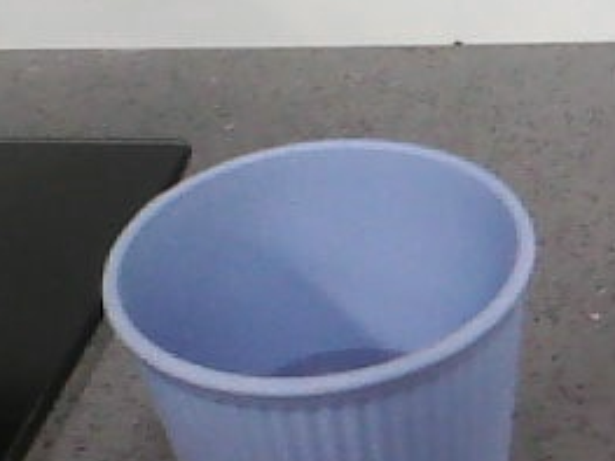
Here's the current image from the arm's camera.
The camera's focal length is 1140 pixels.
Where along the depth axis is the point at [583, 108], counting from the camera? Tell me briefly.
Around 0.482 m.

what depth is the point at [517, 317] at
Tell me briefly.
Around 0.208 m.

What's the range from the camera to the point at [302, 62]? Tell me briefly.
That's 0.547 m.

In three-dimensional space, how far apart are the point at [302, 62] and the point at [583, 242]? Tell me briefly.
roughly 0.196 m

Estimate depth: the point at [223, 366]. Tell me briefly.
Roughly 0.258 m.

